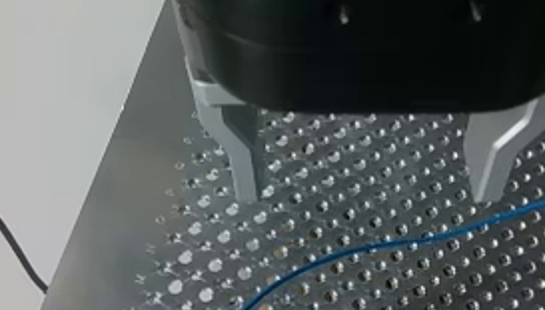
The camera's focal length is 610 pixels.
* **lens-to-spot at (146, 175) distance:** 42 cm.
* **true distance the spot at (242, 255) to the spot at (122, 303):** 8 cm.
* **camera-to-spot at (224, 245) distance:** 41 cm.
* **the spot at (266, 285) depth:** 40 cm.
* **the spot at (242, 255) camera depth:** 41 cm.
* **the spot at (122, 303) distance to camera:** 39 cm.
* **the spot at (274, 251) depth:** 41 cm.
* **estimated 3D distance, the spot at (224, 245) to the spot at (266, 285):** 4 cm.
